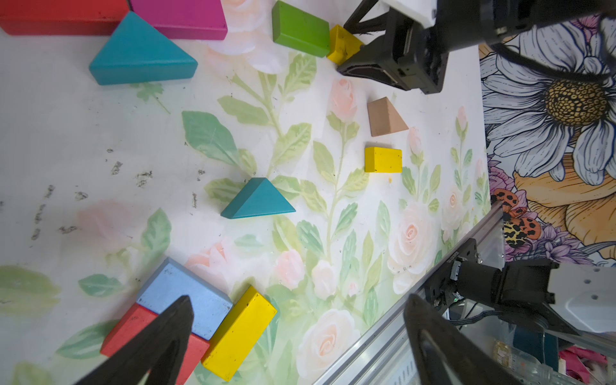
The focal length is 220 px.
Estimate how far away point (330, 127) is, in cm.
24.8
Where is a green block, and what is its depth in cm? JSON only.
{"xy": [300, 31], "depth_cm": 21.0}
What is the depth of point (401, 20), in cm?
18.2
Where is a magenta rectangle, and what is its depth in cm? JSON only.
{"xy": [183, 19], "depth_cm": 15.4}
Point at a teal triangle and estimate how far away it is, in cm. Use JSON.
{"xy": [260, 199], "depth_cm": 17.1}
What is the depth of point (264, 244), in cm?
20.5
